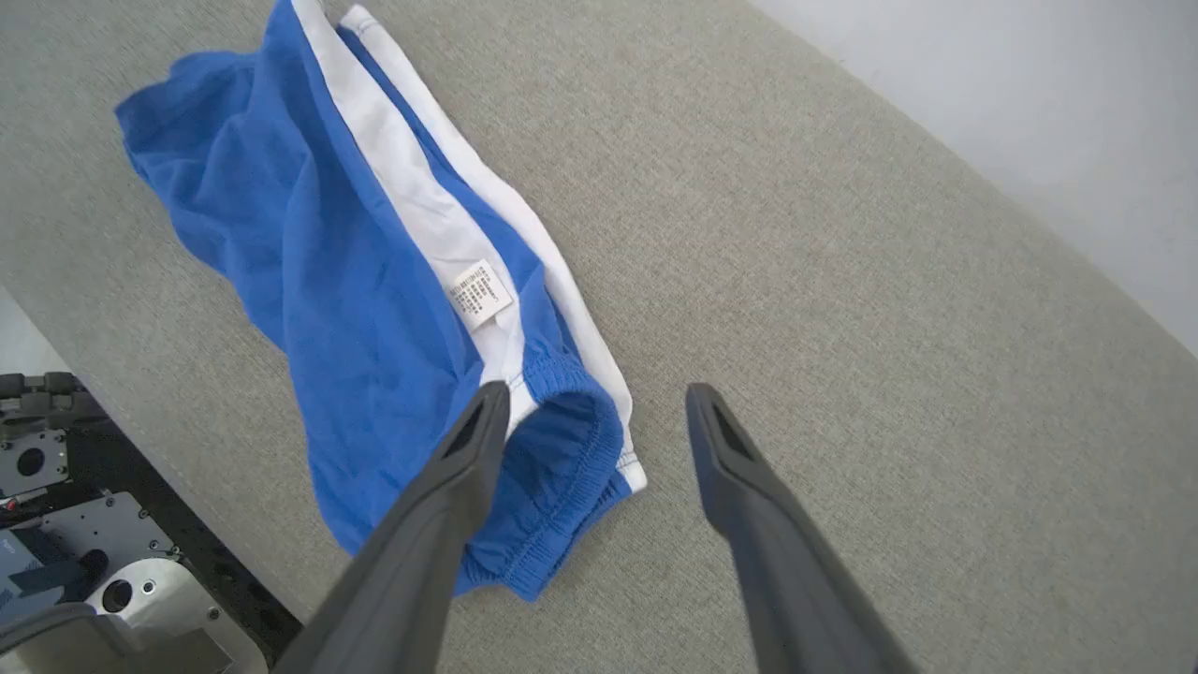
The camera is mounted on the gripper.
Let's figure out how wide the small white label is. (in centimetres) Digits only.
2.5
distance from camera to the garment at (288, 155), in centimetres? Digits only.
22.3
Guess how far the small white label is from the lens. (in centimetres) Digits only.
22.3
